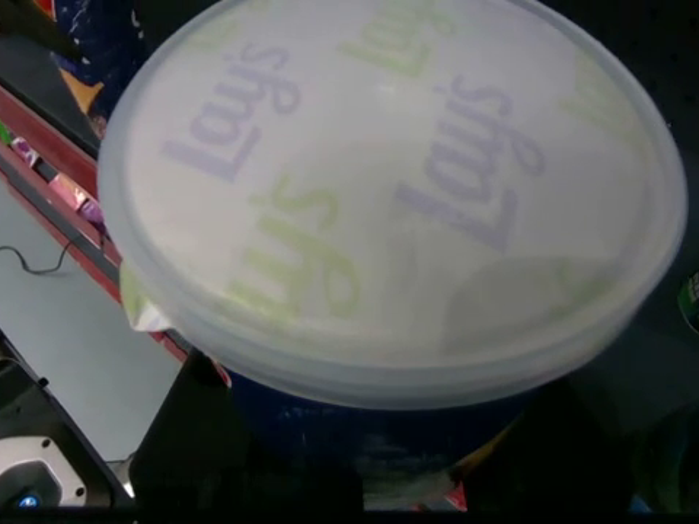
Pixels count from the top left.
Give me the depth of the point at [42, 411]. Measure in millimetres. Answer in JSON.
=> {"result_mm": 450}
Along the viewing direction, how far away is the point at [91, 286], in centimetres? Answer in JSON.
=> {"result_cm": 136.8}
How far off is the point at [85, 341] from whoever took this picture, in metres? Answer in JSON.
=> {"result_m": 1.286}
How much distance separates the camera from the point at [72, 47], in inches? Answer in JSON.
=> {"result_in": 10.8}
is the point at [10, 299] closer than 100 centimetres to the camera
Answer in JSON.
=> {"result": false}
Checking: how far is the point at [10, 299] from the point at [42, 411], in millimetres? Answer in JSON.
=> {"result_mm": 1139}
